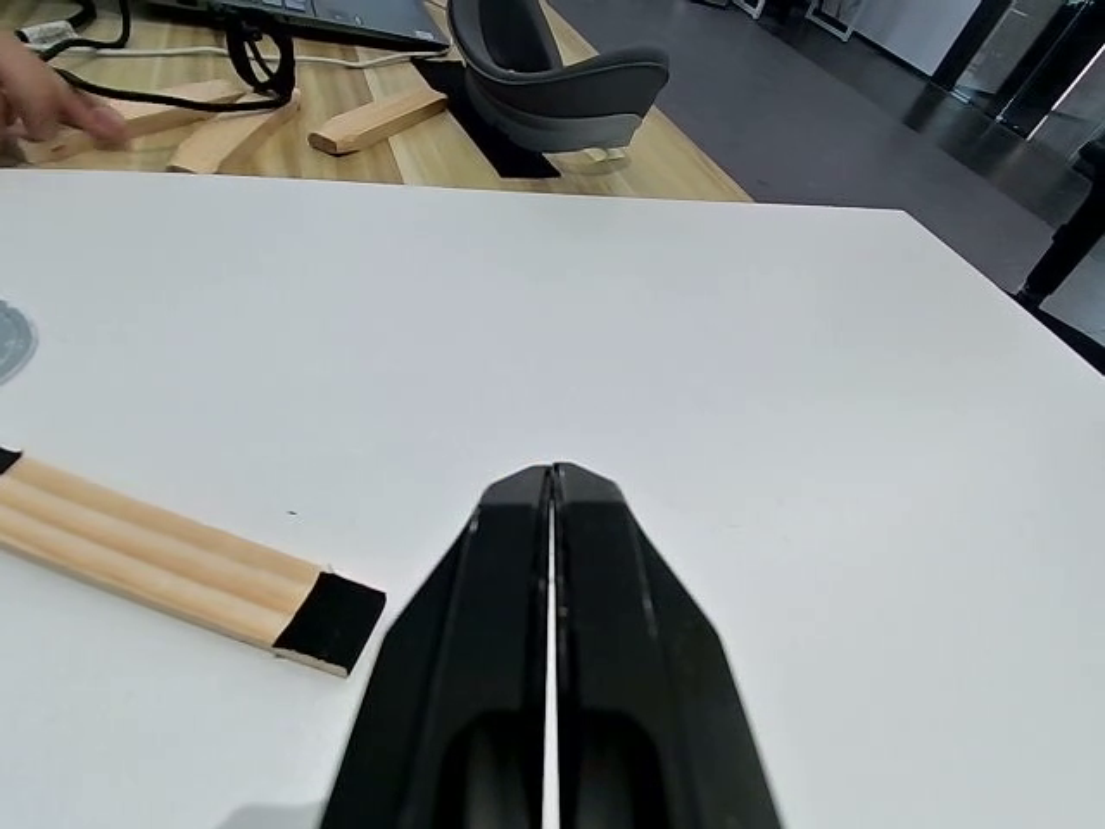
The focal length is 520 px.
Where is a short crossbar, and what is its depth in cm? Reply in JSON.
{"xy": [175, 562], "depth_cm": 15.0}
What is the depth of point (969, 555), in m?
0.230
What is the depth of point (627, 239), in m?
0.333
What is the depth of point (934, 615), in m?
0.205
